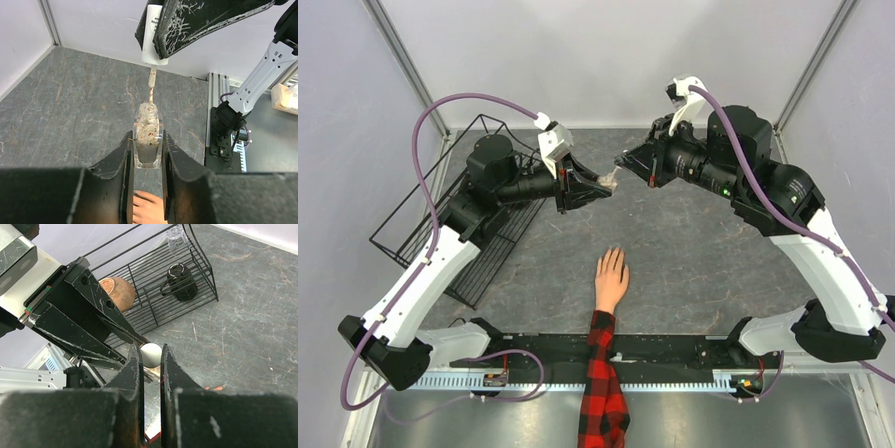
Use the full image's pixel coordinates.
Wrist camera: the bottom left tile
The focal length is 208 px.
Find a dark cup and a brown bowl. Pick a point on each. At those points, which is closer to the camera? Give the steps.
Dark cup: pixel (180, 280), depth ≈ 62.6 cm
Brown bowl: pixel (118, 292), depth ≈ 56.5 cm
Compare the depths: 56.5 < 62.6
Closer: brown bowl
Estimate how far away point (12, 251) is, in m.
0.13
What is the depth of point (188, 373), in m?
0.60
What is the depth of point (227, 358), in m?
0.58
